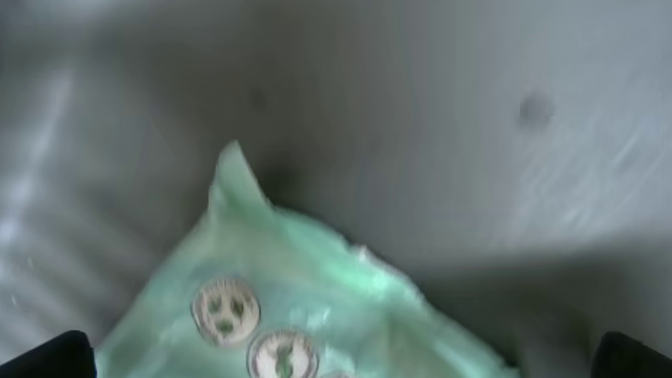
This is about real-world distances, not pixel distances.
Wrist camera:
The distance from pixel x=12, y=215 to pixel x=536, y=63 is 0.143 m.
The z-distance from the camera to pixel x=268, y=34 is 0.110 m.
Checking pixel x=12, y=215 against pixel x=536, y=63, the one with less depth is pixel x=536, y=63.
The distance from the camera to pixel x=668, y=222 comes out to 0.092 m.
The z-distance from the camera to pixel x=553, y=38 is 0.094 m.
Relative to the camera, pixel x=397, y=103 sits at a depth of 0.103 m.
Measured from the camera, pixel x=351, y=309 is 0.103 m away.
